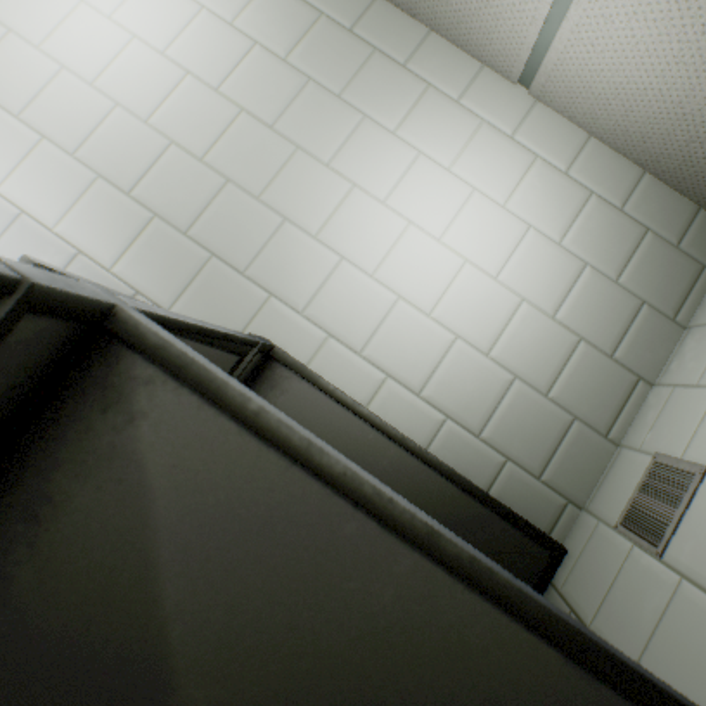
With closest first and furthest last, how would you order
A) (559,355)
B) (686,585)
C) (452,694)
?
(452,694), (686,585), (559,355)

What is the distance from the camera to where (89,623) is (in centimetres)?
78

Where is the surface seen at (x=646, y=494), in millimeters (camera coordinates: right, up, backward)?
(841, -395, -1550)

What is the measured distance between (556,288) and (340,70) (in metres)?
1.16

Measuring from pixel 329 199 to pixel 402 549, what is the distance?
4.87ft

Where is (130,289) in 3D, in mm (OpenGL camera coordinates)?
(-752, 237, -2024)

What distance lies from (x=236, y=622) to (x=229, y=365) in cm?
94

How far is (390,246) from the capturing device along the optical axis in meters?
1.97

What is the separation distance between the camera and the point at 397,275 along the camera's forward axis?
6.45 feet

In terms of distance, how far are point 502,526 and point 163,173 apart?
1683 millimetres

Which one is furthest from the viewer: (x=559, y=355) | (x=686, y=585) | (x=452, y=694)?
(x=559, y=355)

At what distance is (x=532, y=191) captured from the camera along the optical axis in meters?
1.94

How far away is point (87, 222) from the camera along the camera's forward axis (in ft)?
6.71

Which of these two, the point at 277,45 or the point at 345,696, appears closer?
the point at 345,696

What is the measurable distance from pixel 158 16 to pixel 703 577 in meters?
2.47

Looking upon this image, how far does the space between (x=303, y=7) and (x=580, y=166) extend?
124 centimetres

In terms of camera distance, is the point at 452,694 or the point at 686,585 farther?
the point at 686,585

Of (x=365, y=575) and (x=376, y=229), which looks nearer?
(x=365, y=575)

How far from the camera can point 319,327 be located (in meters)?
1.98

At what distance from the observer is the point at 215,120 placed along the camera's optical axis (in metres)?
2.03

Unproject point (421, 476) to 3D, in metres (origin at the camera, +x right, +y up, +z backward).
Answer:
(0.23, -0.38, -1.83)

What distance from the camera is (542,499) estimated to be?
75.0 inches

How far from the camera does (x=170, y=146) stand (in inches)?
80.2
